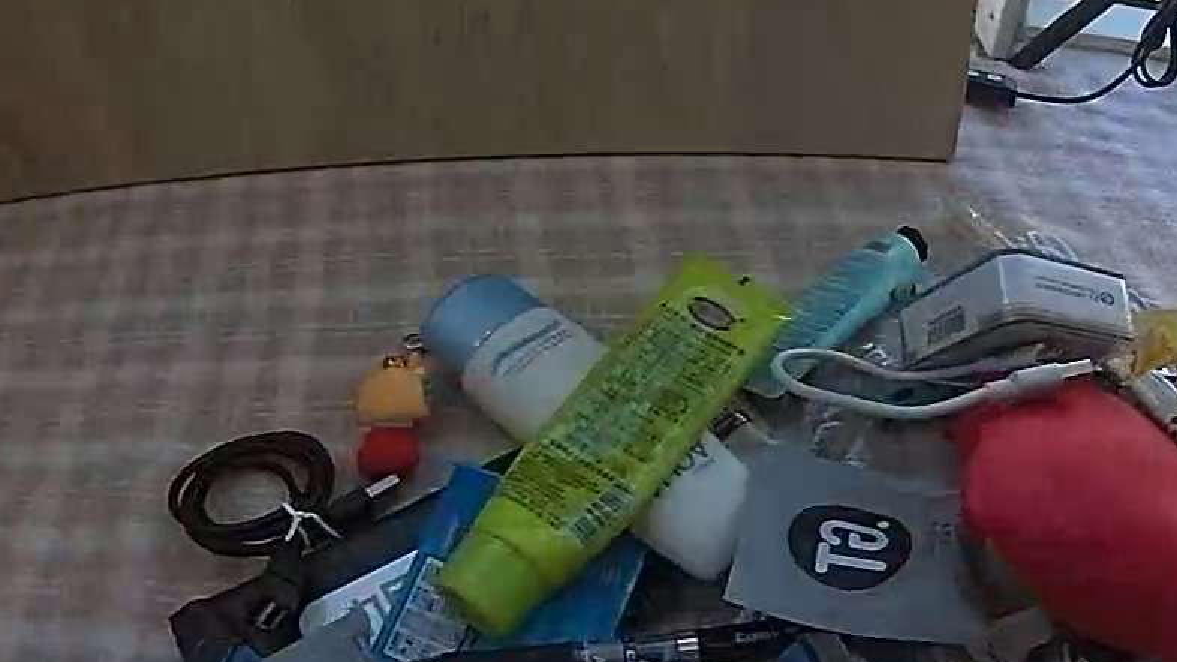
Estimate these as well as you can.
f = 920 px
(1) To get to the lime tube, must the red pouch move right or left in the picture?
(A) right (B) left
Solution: B
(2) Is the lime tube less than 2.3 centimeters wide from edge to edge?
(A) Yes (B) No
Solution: B
